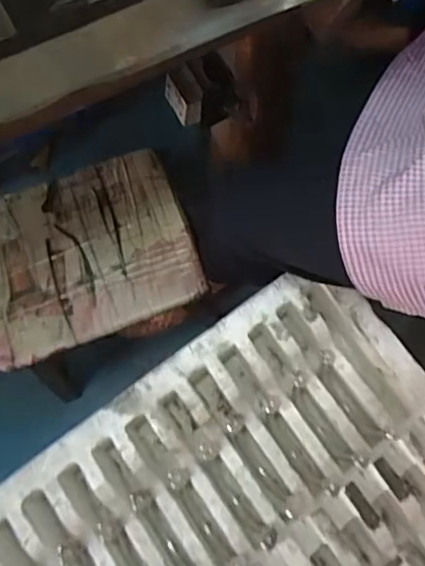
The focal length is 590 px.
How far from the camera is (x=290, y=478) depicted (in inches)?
23.09

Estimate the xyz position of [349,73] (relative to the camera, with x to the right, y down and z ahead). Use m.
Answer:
(0.189, -0.288, 0.772)

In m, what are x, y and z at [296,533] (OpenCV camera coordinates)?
(0.076, 0.215, 0.562)

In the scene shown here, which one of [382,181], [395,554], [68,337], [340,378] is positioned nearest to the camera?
[382,181]

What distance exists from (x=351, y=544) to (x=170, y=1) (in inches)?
20.17

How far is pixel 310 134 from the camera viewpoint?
78.6cm

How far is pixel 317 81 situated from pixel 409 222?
1.182 ft

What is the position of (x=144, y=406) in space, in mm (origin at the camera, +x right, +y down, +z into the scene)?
(-60, 108, 570)

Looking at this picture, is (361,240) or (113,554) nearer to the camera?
(361,240)

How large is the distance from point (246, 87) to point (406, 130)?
24.8cm

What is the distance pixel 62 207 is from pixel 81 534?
0.391 metres

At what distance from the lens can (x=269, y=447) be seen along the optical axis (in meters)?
0.589

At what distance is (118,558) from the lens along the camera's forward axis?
0.581m

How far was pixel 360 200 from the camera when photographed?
0.487 m

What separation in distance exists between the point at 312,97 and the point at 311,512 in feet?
1.628

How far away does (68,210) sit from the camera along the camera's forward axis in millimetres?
785

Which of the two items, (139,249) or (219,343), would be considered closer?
(219,343)

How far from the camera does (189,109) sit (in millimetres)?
707

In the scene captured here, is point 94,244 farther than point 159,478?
Yes

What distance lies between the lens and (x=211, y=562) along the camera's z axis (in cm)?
57.1

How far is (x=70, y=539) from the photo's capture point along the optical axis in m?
0.563

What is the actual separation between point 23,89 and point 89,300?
1.321ft

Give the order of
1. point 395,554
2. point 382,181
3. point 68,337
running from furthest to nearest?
1. point 68,337
2. point 395,554
3. point 382,181
